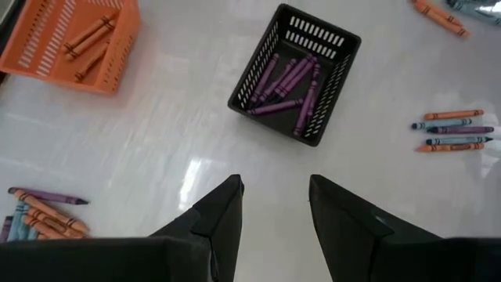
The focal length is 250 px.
Q1. If I want a cropped picture showing the purple crayon @ <42, 195> without the orange wax crayon @ <463, 113>, should I cut from the right or left side?
A1. right

Q2. If this photo were flipped upside down, would the orange wax crayon @ <463, 113> appear below the purple crayon @ <42, 195>?
A2. yes

Q3. If the picture were reflected across its vertical centre line, is the orange wax crayon @ <463, 113> then to the right or left of the purple crayon @ <42, 195>?
A3. left

Q4. If this image loads line by line from the top down, which of the orange wax crayon @ <463, 113> or the purple crayon @ <42, 195> appears on screen first?
A4. the orange wax crayon

